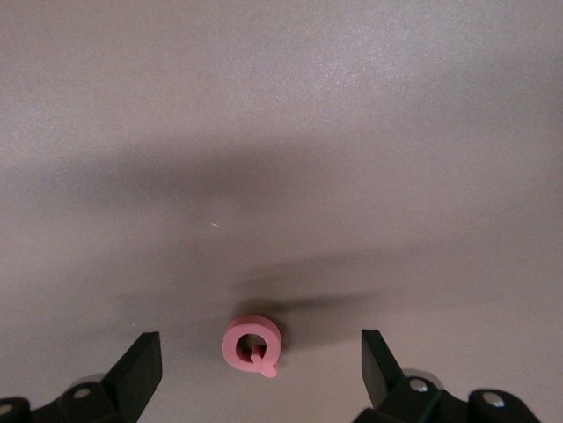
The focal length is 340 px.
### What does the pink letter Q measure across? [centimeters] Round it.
3 cm

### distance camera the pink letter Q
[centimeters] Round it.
19 cm

